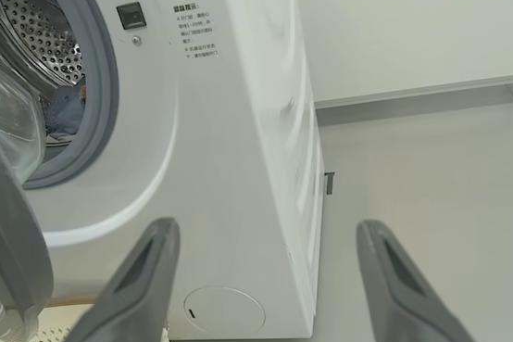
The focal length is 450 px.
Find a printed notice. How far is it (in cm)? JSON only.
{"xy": [195, 23], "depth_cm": 37.1}
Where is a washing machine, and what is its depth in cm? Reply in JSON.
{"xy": [6, 26], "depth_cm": 73.9}
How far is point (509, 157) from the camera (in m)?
0.86
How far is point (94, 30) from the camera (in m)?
0.40
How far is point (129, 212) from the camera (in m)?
0.51
